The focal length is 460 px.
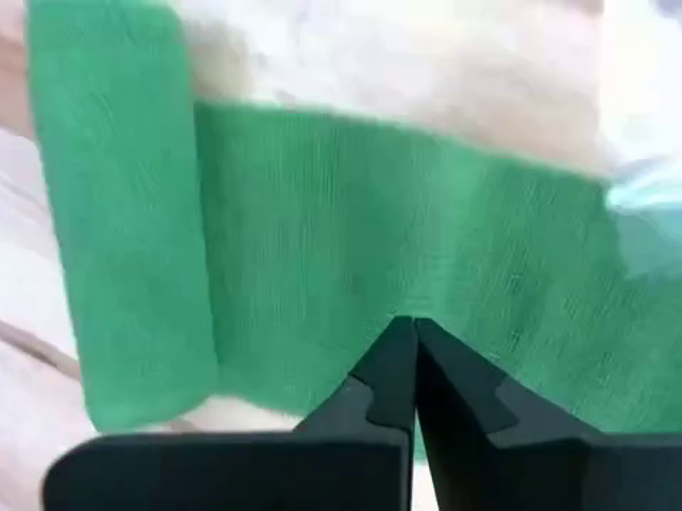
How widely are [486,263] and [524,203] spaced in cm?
1.8

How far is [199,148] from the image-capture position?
0.135 meters

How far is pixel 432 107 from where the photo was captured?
0.404 feet

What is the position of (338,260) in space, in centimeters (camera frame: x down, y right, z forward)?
(0.1, 0.0, 13.3)

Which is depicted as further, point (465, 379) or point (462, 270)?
point (462, 270)

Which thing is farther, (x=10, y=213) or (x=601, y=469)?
(x=10, y=213)

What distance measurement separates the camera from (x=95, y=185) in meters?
0.124

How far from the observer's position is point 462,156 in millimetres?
118

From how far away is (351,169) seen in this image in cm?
12.6

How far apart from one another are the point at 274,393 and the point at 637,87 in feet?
0.443

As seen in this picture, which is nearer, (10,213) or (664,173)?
(664,173)

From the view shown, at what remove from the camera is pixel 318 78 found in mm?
131

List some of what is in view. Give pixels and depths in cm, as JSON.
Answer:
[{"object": "strip", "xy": [449, 242], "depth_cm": 12.2}]

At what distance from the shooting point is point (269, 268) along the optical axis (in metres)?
0.139

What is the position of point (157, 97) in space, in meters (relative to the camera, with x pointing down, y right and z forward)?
(-0.040, -0.047, 0.120)

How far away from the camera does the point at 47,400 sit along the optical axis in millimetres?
201

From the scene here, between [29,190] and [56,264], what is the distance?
0.028m
